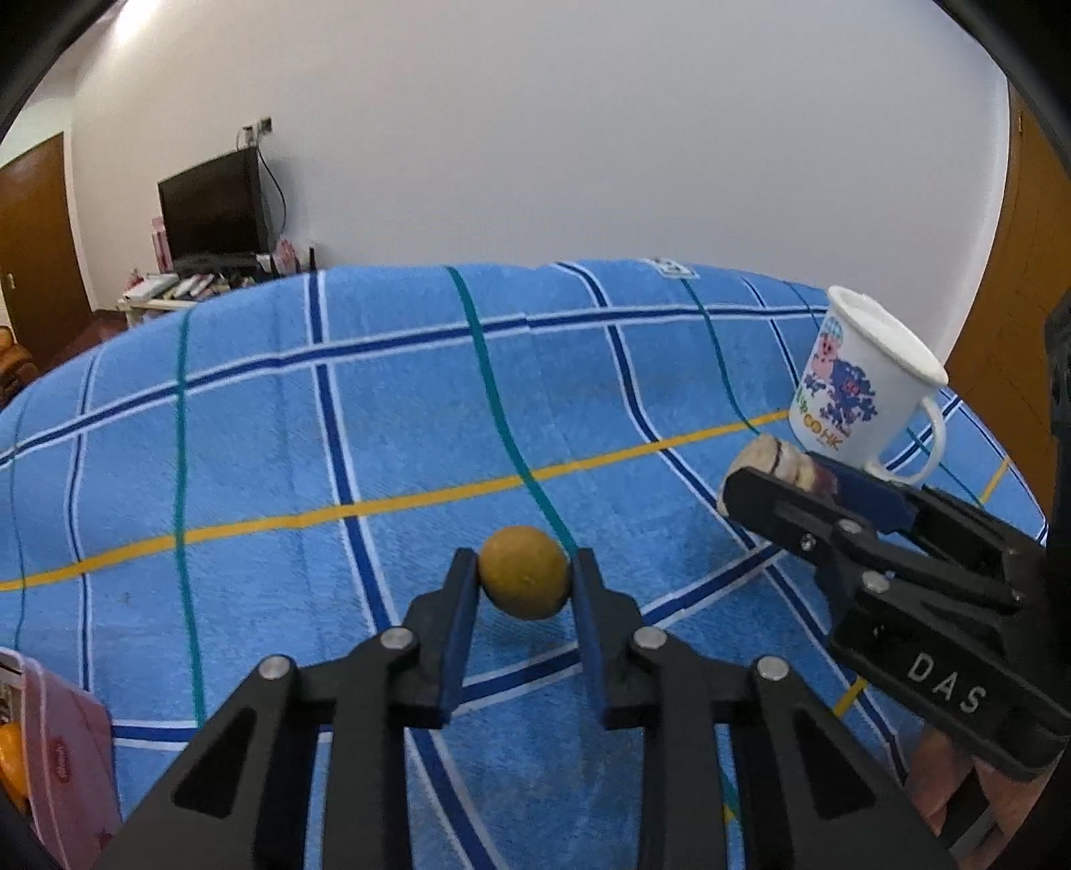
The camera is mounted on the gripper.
Before the grasp: does the small round brown-yellow fruit seen at x=522, y=563 fit within a 1 centimetre grip aperture? Reply YES or NO.
=> NO.
the blue checked cloth seen at x=328, y=388 vs the small round brown-yellow fruit seen at x=522, y=563, which is further away
=> The blue checked cloth is the farther one.
